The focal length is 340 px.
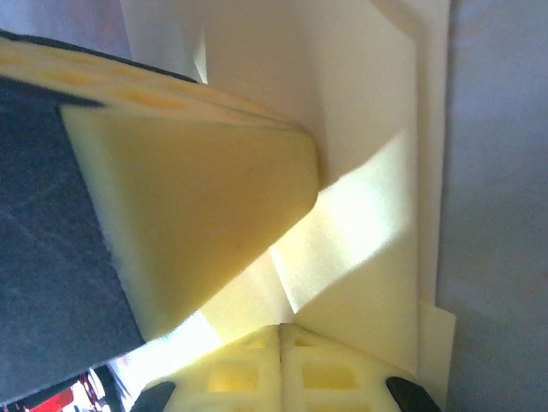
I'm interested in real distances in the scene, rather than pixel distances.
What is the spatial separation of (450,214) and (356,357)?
0.037 metres

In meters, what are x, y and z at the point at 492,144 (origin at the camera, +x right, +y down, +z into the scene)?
(0.029, -0.008, 0.046)

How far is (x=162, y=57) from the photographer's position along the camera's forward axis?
9.7cm

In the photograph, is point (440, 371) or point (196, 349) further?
point (196, 349)

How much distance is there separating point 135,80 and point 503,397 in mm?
83

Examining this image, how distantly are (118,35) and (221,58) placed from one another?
5.5 cm

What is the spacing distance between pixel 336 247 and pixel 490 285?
0.028m

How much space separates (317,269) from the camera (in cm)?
7.7

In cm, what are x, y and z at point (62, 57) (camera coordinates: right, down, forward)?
(-4.0, -2.8, 6.4)

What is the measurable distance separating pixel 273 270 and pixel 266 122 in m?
0.043

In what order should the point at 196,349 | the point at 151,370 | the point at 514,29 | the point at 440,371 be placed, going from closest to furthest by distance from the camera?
the point at 514,29 < the point at 440,371 < the point at 196,349 < the point at 151,370

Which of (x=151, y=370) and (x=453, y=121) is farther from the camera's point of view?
(x=151, y=370)

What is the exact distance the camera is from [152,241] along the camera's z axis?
46 millimetres

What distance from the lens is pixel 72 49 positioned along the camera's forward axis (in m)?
0.074

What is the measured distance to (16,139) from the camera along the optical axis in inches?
1.52

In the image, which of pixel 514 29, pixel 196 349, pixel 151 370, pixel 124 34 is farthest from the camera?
pixel 151 370

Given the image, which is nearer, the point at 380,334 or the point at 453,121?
the point at 453,121

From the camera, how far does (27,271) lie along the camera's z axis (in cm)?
4.6

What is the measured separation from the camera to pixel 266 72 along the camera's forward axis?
0.232 feet

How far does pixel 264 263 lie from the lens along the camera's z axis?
0.091 m

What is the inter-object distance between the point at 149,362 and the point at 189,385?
0.168 meters

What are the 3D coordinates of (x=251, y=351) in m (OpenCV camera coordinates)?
(-0.005, 0.032, 0.075)

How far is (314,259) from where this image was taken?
0.077 metres
